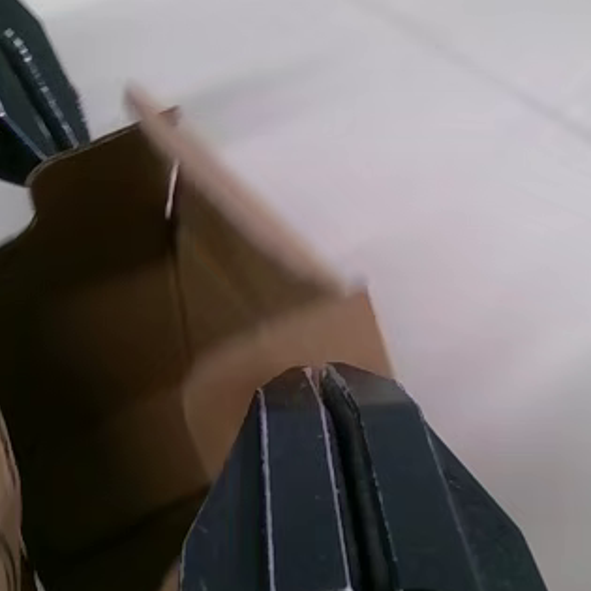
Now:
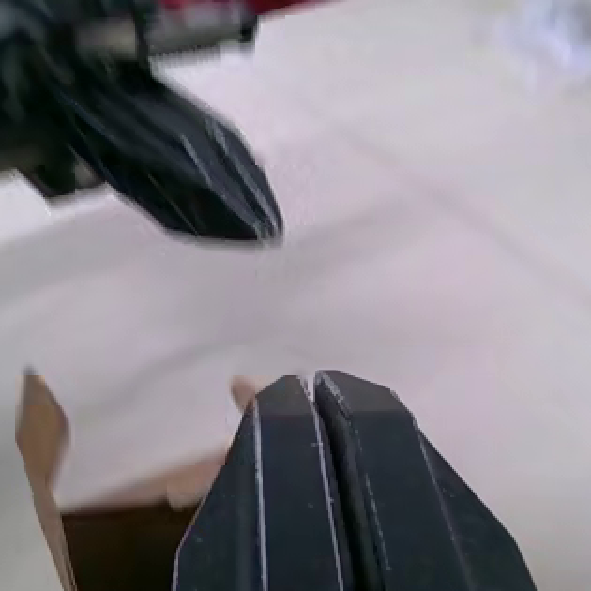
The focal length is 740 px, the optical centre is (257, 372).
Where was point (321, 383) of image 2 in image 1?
on the gripper
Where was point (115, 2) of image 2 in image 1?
out of view
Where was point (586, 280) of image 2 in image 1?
[522, 92]
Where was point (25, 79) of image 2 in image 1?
moved
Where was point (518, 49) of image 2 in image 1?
out of view
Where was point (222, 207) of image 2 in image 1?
moved
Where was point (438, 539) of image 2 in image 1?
on the gripper
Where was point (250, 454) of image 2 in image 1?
on the gripper
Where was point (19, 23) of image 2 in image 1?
out of view
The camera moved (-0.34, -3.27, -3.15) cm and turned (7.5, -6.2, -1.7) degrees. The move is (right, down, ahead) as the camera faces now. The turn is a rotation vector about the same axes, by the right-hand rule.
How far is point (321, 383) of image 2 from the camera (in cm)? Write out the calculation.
Match in image 1: it moves with the camera, so can't triangulate
Depth ≈ 8.7 cm
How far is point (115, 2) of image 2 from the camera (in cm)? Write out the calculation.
Match in image 1: out of view, so can't triangulate
Depth ≈ 19.7 cm
